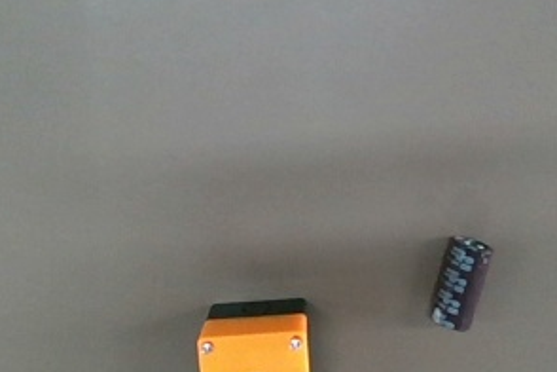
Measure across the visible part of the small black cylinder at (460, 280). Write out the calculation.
True size ≈ 6.4 cm
Opposite edges: (447, 326), (472, 239)
Apparent size = √((472 - 447)² + (326 - 239)²) = 91 px
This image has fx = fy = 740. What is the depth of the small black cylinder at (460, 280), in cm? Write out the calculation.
Depth = focal length × true size / apparent size = 740 × 6.4 / 91 = 52.0 cm
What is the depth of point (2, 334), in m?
0.54
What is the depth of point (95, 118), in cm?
52.1
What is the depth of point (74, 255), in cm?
53.6
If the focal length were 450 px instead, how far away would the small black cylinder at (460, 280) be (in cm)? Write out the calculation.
Depth = focal length × true size / apparent size = 450 × 6.4 / 91 = 31.6 cm
